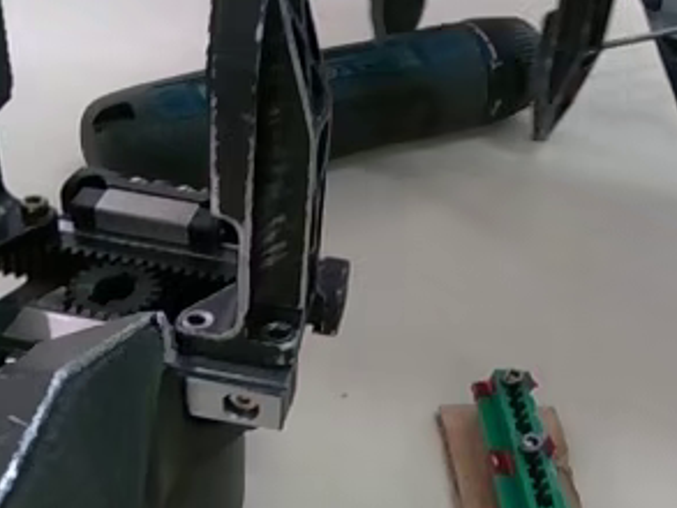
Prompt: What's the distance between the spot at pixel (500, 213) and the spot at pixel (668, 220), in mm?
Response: 60

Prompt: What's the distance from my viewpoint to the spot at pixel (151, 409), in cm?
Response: 9.7

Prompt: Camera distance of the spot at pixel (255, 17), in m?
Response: 0.126

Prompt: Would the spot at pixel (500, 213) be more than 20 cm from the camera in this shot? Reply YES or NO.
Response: YES

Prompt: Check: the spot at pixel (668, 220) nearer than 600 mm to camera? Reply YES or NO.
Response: YES

